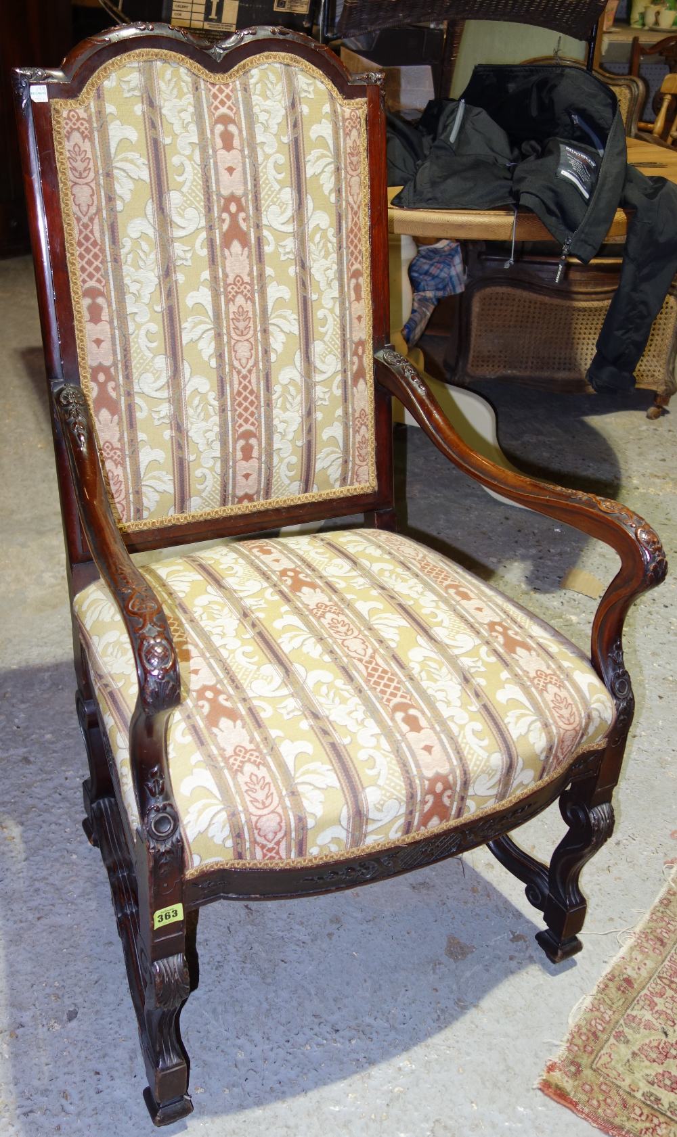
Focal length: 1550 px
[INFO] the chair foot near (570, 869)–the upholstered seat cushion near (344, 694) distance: 0.4 m.
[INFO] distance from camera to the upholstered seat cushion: 1.6 m.
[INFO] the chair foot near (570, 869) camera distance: 1.8 m.
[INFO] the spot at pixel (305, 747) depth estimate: 1.5 m.
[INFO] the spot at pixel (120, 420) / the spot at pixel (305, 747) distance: 0.4 m.
